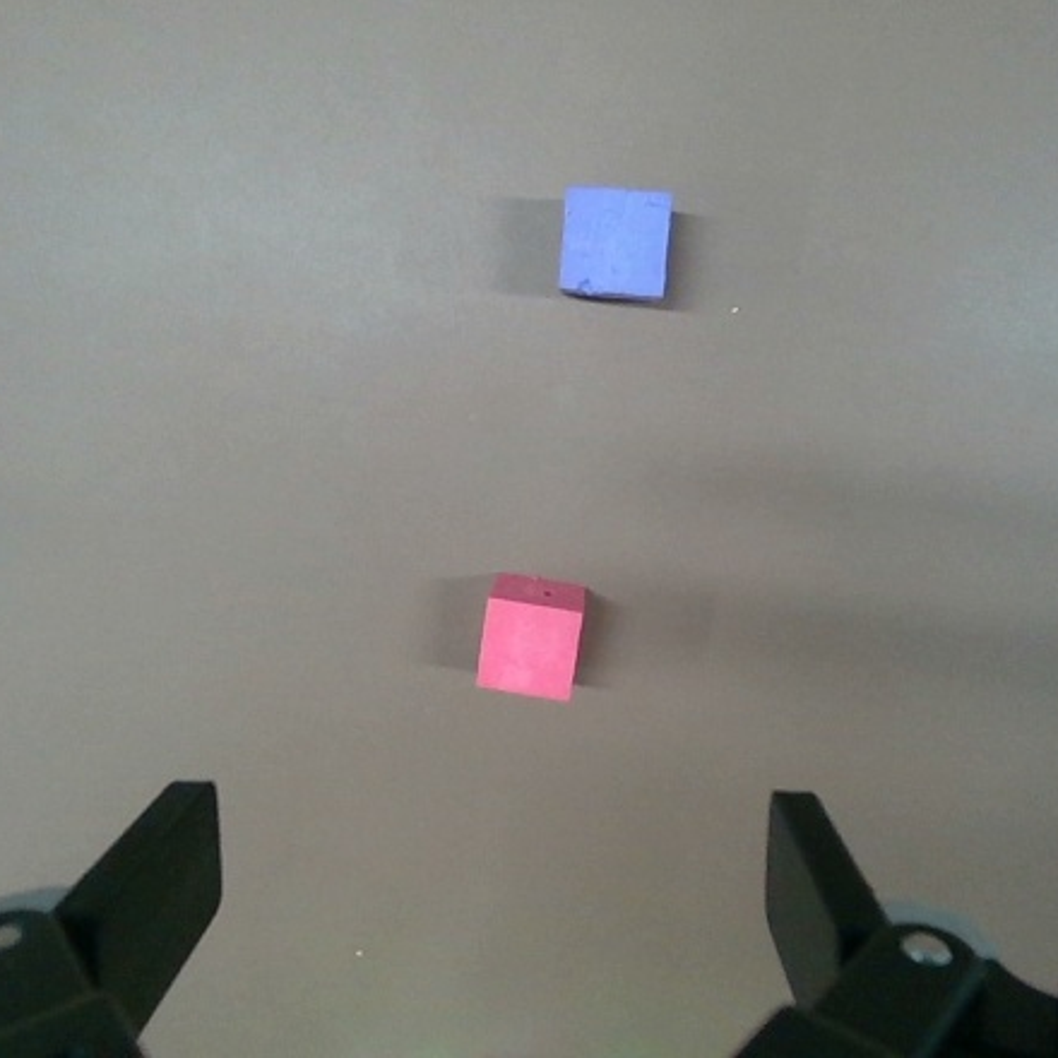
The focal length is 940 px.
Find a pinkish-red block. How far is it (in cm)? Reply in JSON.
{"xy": [532, 626], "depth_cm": 57.8}
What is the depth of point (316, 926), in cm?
68.3
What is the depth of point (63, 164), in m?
0.600
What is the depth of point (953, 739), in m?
0.637
